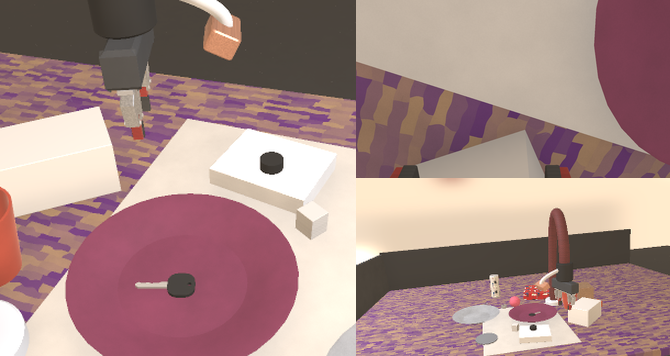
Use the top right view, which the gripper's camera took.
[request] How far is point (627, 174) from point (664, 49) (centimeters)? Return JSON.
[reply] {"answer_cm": 10.5}
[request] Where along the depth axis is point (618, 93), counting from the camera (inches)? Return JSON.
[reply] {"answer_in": 7.2}
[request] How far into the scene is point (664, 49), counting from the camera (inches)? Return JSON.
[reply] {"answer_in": 7.3}
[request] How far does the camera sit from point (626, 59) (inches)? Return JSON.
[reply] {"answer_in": 7.0}
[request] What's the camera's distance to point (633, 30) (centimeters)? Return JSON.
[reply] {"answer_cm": 17.3}
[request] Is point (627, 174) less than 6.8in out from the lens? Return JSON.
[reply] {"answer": false}
